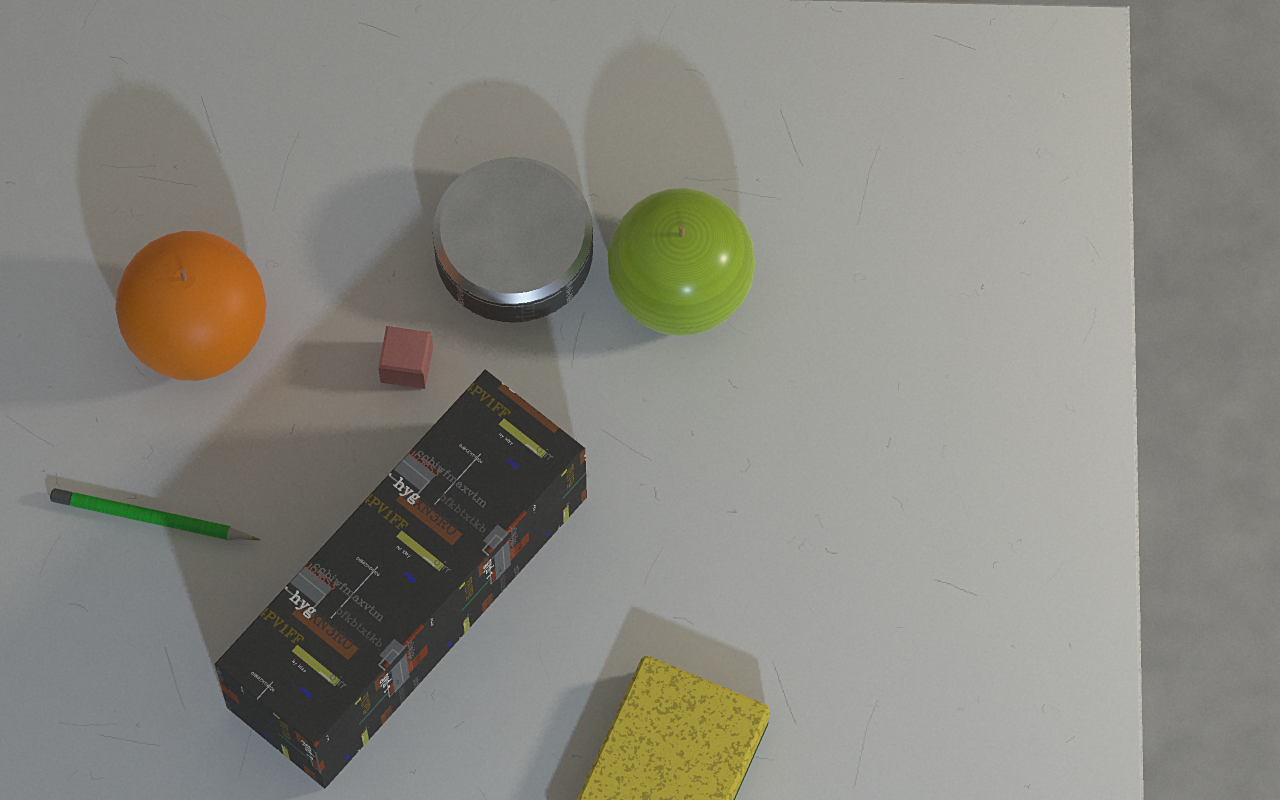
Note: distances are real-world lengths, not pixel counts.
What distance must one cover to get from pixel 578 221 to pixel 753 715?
0.937 ft

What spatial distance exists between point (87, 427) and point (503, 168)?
0.853ft

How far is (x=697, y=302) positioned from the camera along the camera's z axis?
2.323 meters

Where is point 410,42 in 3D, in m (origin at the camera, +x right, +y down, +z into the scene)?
(-0.126, -0.196, 2.440)

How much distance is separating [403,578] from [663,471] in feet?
0.572

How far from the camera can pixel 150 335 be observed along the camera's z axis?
2313 millimetres

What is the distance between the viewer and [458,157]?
7.923 feet

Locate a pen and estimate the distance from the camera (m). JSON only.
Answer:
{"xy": [147, 515], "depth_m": 2.332}

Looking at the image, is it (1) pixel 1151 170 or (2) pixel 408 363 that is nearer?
(2) pixel 408 363

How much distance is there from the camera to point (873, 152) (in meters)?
2.416

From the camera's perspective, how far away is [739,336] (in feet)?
7.798

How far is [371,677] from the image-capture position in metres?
2.228

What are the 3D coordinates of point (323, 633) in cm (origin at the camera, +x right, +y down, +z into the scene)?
(-15.9, 11.7, 223.7)

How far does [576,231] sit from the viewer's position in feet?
7.746

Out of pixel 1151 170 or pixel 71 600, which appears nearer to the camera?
pixel 71 600

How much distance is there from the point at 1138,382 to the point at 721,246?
900 mm

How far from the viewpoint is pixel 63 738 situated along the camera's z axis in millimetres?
2295

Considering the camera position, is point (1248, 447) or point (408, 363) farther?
point (1248, 447)

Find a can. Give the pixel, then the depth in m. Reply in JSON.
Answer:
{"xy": [513, 239], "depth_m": 2.359}
